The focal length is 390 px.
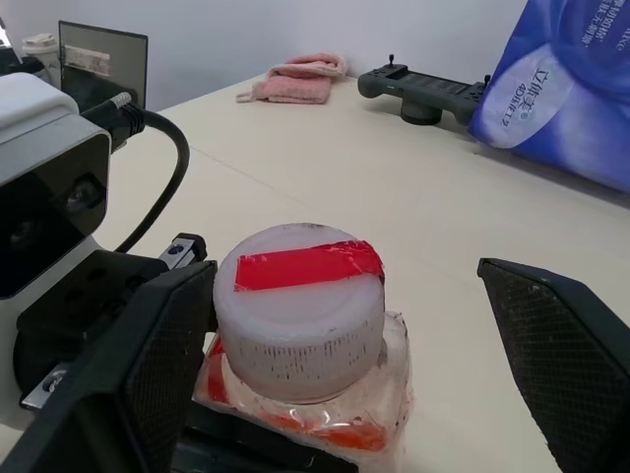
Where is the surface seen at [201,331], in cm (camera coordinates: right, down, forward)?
(-2.3, 2.0, 8.3)

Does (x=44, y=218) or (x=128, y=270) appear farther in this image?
(x=128, y=270)

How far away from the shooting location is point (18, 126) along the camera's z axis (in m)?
0.095

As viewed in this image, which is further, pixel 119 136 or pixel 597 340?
pixel 119 136

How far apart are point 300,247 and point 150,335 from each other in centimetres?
4.7

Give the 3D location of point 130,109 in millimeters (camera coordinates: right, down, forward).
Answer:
(-61, -43, 132)

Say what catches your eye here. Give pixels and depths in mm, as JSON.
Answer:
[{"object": "cap", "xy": [300, 311], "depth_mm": 88}]

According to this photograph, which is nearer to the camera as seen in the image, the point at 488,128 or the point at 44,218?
the point at 44,218

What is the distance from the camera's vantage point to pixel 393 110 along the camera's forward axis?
0.645 meters

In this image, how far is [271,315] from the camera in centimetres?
8.7

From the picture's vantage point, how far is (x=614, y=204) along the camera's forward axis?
43.2 centimetres

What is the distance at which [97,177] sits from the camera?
0.371 feet

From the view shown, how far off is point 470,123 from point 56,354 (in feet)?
1.703

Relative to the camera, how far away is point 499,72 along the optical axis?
0.467 metres

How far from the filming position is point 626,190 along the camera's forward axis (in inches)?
16.11

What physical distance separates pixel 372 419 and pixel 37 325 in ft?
0.325

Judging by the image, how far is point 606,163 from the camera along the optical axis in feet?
1.339

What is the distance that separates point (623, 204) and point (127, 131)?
0.511 metres
